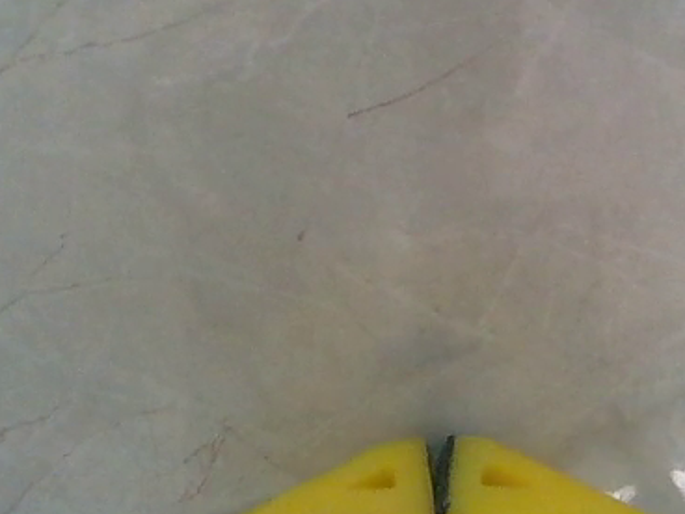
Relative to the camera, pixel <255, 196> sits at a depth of 8.8 cm.
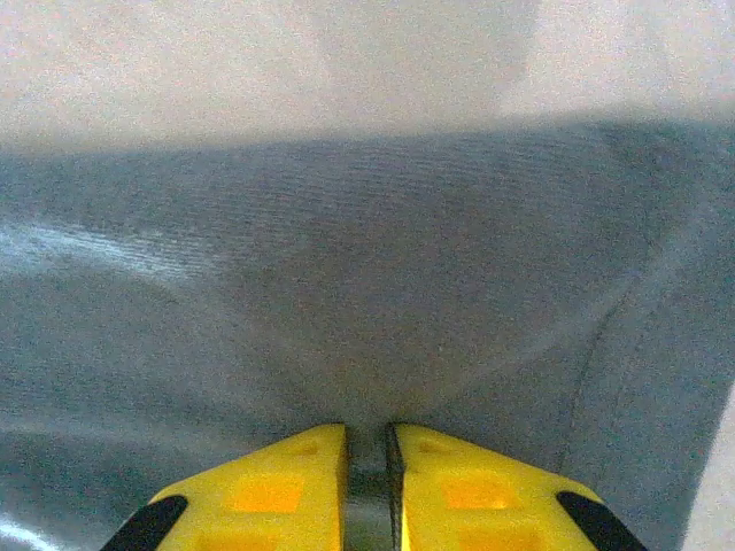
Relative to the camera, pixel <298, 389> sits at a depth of 8.8 cm.
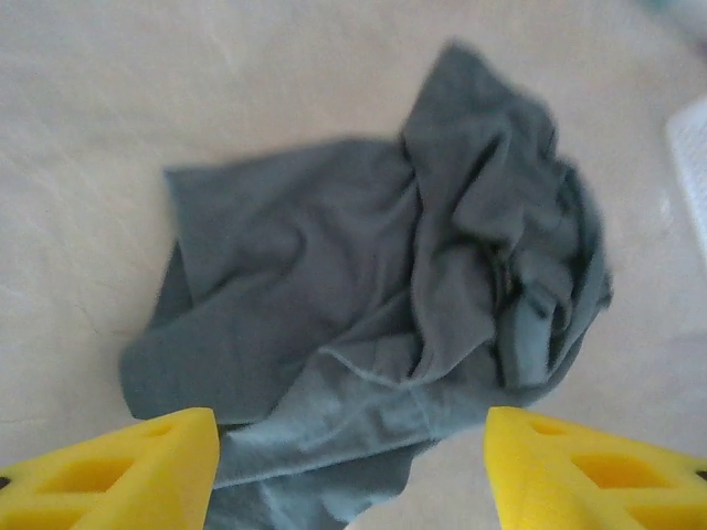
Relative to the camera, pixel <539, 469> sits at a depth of 6.8 cm.
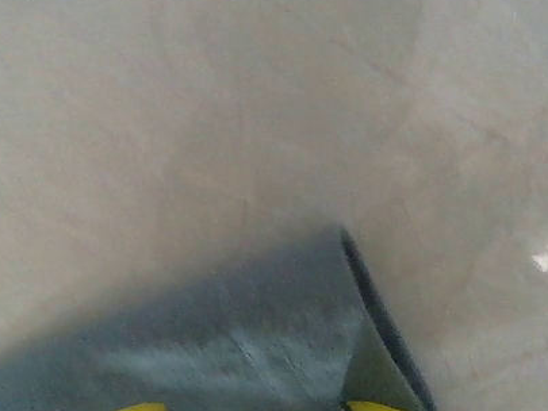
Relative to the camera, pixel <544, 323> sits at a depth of 10.0 cm.
